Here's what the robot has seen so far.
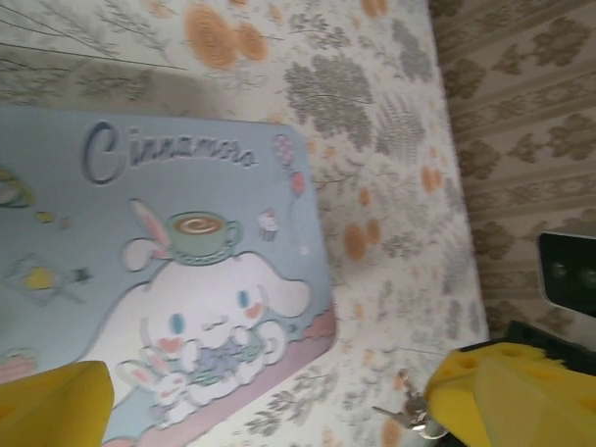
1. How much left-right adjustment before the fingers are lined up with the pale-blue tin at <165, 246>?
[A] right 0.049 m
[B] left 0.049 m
[B] left 0.049 m
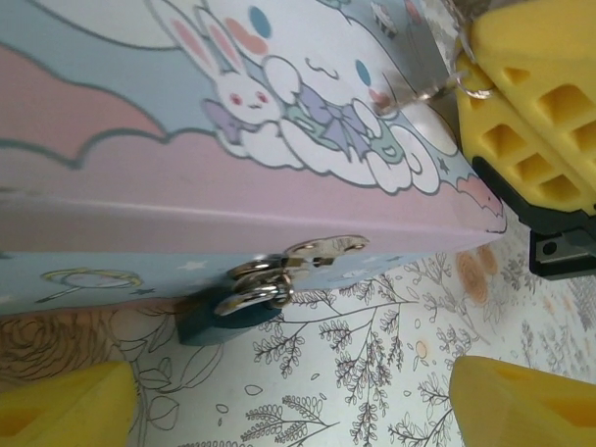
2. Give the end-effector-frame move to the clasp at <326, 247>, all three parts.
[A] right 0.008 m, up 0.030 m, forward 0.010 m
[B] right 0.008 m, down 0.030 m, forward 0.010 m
[A] right 0.008 m, up 0.030 m, forward 0.010 m
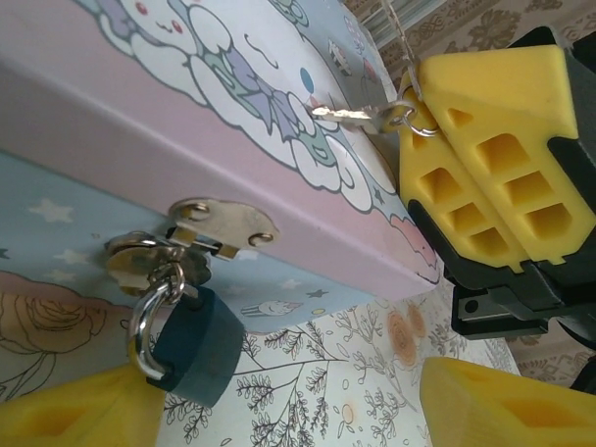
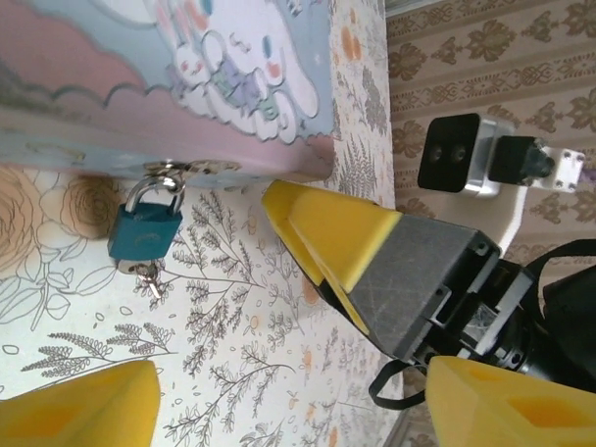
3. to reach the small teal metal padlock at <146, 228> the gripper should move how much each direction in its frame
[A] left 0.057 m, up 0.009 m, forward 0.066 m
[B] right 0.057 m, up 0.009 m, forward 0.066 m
[A] left 0.057 m, up 0.009 m, forward 0.066 m
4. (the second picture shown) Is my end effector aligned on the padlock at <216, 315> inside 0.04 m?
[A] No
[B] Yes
[B] Yes
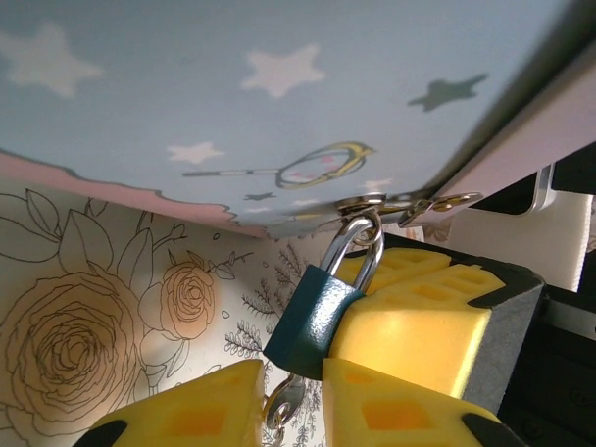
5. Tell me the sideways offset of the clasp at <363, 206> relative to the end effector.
right 0.019 m
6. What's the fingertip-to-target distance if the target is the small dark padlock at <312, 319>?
0.016 m
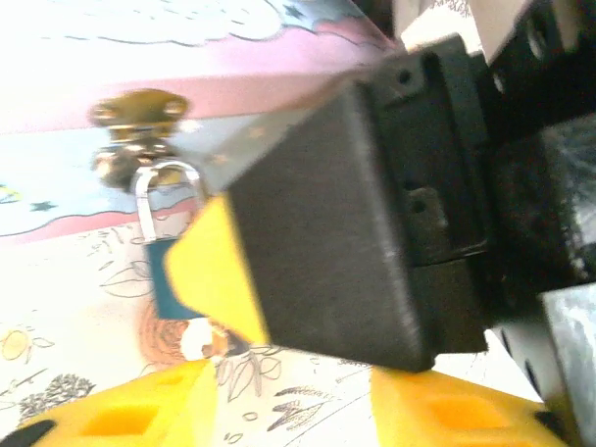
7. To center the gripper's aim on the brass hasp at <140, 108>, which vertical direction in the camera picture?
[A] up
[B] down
[A] up
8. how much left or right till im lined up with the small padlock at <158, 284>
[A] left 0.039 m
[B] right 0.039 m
[A] left 0.039 m
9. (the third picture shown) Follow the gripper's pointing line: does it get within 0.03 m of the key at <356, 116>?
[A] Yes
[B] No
[B] No
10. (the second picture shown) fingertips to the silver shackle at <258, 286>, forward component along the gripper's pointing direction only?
0.013 m
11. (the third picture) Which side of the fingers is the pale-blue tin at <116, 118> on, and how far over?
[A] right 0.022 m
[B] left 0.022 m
[B] left 0.022 m
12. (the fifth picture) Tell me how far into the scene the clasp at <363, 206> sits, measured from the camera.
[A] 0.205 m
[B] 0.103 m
[B] 0.103 m
